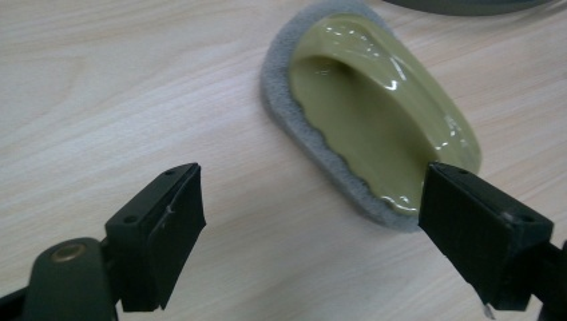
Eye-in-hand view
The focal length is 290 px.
Along the viewing direction, how far away is the scrubber at pixel (375, 114)? 15 cm
The point at (381, 225) or the point at (117, 190): which one is nearer the camera? the point at (117, 190)
Can you see whether the point at (360, 109) or the point at (480, 113) is farther from the camera? the point at (480, 113)
In the actual world, the scrubber at pixel (375, 114) is how far from the point at (117, 190)? 14 cm
camera to the point at (345, 43) distance pls 14 cm
Is the point at (135, 111) nearer to the camera than the point at (357, 294), or the other way round? the point at (135, 111)
